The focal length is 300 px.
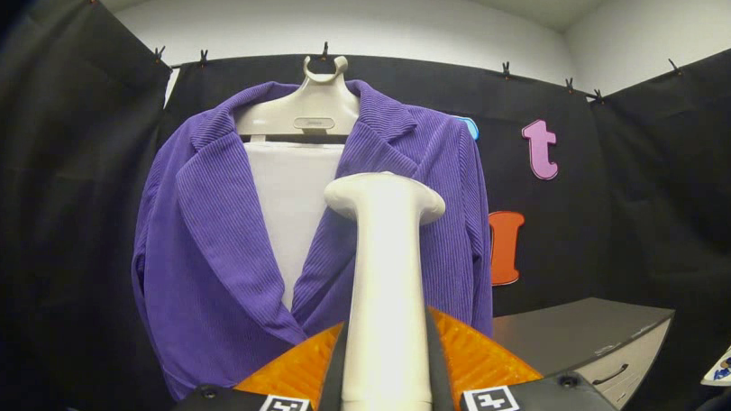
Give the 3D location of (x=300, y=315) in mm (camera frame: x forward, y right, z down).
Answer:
(267, -65, 124)

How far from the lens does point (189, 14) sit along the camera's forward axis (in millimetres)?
1527

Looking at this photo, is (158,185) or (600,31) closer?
(158,185)

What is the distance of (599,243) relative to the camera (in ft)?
3.378

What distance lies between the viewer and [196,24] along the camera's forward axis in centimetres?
151.8

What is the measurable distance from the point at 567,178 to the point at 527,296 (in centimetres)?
61.9

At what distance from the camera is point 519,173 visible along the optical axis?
42.10 inches

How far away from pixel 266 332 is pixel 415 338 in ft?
0.658

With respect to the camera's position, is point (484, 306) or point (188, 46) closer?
point (484, 306)

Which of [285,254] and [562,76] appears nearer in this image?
[285,254]

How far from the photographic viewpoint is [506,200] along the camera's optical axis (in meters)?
1.051

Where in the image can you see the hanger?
(310, 108)

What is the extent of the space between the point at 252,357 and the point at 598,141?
165.4 centimetres

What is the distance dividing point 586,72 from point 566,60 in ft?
0.843

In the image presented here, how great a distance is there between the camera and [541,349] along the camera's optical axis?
1.352 ft

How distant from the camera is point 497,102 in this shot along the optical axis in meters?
1.132

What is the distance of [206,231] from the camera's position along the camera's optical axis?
267mm

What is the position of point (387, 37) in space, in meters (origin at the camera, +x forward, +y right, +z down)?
(1.680, 0.122, -1.294)
